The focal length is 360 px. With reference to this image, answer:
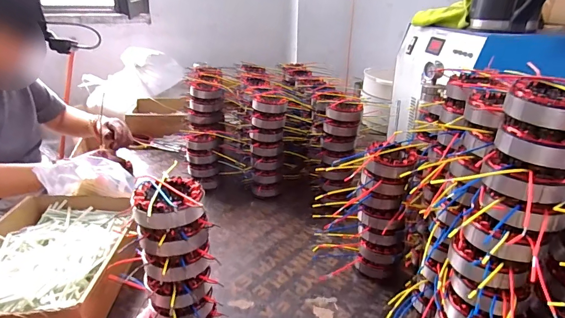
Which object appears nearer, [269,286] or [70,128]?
[269,286]

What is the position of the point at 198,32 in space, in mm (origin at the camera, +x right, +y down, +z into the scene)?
(-458, -684, 1963)

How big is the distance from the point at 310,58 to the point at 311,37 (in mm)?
86

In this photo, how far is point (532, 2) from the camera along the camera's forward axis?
0.733 meters

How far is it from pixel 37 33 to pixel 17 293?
2.303 feet

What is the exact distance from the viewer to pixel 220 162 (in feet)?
3.235

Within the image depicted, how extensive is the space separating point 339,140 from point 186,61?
141.1 cm

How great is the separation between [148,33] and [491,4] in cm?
160.8

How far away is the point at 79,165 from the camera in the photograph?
0.790m

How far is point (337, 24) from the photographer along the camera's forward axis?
5.030ft

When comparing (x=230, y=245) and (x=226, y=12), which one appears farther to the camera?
(x=226, y=12)

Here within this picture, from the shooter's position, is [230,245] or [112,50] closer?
[230,245]

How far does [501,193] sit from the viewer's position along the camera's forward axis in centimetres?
39.7

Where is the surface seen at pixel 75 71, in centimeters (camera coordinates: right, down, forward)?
(-104.4, -44.2, 182.3)

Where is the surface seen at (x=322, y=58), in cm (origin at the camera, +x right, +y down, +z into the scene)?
(17.2, -43.7, 157.1)

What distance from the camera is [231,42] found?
200.2 cm

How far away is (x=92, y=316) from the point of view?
0.549m

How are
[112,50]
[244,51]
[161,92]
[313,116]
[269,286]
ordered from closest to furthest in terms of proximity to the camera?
[269,286] → [313,116] → [161,92] → [112,50] → [244,51]

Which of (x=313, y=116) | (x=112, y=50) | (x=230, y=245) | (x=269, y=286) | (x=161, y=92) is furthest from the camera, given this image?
(x=112, y=50)

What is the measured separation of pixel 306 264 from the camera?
2.419 ft

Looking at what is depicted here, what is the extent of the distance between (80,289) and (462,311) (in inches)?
21.60

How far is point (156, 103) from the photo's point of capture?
142.1 cm

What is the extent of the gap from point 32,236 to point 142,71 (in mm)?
960
